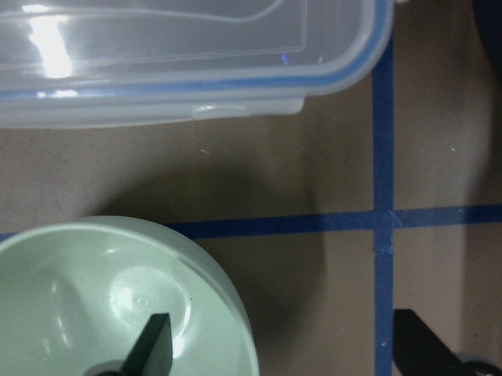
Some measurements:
If we only count the gripper's forward direction, how far is the green bowl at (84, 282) from the fingertips?
Answer: about 38 millimetres
Need the left-right offset of the green bowl wrt the fingertips.
Answer: 105 millimetres left
